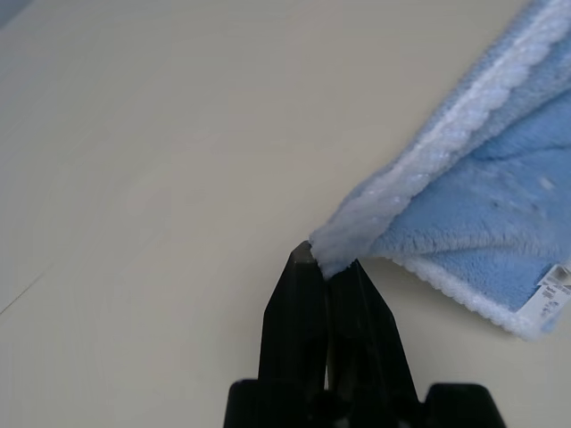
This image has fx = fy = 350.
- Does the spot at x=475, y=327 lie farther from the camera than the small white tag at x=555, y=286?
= yes
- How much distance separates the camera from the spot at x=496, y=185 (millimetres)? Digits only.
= 164
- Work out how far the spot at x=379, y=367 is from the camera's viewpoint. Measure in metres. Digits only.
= 0.070
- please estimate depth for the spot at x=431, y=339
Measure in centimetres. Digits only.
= 19.0
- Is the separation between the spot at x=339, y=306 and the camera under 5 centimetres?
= no
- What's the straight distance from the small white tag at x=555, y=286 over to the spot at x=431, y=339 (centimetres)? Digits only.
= 6.4
